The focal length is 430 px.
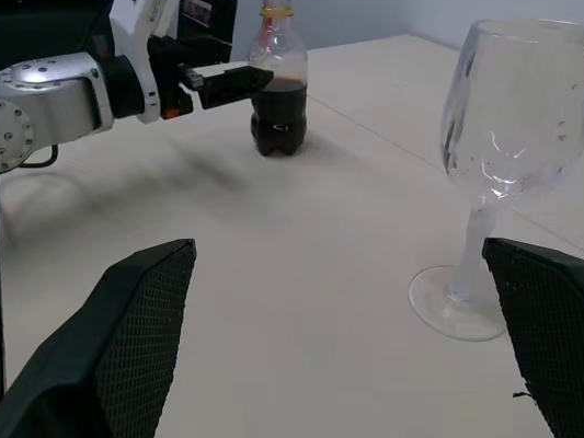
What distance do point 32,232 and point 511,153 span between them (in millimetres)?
338

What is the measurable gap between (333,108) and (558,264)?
503mm

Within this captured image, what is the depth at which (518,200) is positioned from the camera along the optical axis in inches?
8.30

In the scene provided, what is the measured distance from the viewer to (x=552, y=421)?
0.256 ft

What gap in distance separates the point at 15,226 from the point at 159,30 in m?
0.192

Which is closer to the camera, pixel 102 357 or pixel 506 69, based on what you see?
pixel 102 357

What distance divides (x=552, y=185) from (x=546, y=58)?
0.063 meters

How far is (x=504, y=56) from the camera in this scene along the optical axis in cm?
17.8

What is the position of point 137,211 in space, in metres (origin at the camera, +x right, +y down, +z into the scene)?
(-0.129, -0.006, 0.363)

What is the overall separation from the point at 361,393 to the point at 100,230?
0.770 ft

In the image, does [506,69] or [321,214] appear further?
[321,214]

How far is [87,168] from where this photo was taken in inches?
16.46

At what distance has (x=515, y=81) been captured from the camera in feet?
0.589

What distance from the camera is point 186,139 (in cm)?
47.2

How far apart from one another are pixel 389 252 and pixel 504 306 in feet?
0.765

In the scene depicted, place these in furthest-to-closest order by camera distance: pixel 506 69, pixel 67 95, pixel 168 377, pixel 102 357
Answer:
1. pixel 67 95
2. pixel 506 69
3. pixel 168 377
4. pixel 102 357

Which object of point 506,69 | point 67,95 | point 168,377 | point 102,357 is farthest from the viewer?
point 67,95

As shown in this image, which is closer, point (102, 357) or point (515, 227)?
point (102, 357)

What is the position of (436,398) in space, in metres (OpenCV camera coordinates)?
(0.077, 0.096, 0.231)

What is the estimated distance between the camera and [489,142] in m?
0.196

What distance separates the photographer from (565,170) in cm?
20.1

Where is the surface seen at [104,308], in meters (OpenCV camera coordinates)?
(-0.029, 0.014, 0.068)

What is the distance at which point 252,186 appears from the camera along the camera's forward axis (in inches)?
15.75
